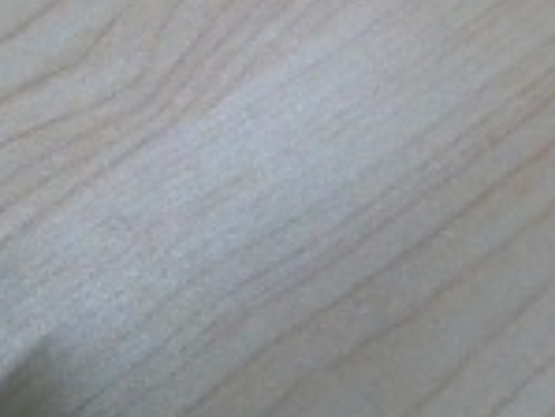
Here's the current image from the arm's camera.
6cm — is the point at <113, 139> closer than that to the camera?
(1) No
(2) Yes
1

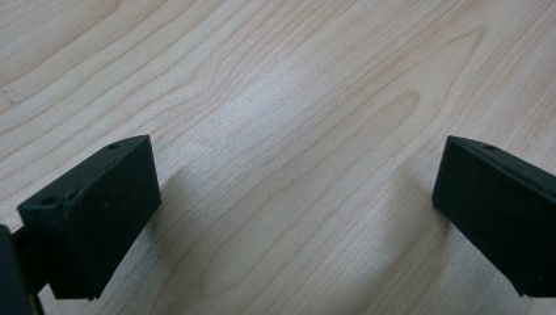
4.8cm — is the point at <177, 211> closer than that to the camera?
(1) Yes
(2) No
2

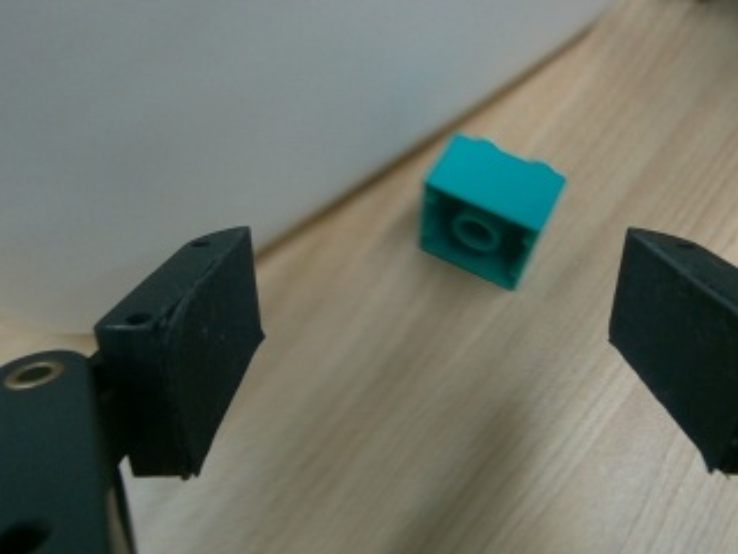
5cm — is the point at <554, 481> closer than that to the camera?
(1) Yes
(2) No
2

